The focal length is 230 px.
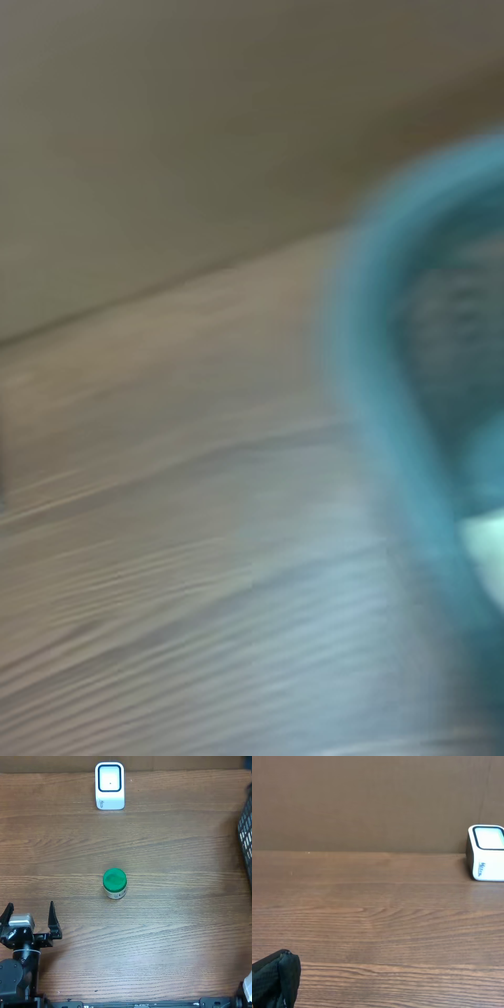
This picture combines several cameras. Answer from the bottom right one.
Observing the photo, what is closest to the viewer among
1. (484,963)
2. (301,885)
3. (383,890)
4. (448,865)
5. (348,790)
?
(484,963)

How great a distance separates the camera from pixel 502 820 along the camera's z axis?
21.70 inches

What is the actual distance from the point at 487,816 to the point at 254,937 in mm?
562

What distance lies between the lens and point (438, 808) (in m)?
0.57

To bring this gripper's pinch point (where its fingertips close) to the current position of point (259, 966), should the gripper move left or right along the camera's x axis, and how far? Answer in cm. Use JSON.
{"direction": "left", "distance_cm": 4.9}

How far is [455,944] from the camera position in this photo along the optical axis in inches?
12.72

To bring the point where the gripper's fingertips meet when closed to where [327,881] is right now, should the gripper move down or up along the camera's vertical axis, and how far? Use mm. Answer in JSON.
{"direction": "up", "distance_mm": 35}

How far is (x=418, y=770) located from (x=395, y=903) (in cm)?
33.3

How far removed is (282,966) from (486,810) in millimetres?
591

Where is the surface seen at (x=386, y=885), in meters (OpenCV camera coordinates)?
(0.020, 0.008, 0.479)

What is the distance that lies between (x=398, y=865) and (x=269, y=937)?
0.32 m

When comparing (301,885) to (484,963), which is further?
(301,885)

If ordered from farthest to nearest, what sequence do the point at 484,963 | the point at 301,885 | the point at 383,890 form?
the point at 301,885 > the point at 383,890 > the point at 484,963

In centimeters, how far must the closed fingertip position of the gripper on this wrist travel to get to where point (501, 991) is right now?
23.1

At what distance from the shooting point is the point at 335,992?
273 millimetres

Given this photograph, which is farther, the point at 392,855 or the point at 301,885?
the point at 392,855

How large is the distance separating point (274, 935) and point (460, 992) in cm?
28.3

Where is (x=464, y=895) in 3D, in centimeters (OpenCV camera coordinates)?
(17.0, 2.7, 43.1)

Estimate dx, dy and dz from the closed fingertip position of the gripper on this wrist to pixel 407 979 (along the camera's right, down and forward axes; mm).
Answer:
(27, 88, 186)

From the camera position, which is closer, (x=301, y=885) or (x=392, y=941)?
(x=392, y=941)

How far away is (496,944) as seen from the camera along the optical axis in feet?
1.04

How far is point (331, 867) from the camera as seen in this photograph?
0.57 m

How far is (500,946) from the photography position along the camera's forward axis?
1.029 feet

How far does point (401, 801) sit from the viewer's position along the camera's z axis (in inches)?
22.80

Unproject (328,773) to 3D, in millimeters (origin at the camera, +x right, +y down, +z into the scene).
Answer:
(-121, -272, 583)

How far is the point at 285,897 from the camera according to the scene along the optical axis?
1.510ft

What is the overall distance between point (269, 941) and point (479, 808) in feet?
1.75
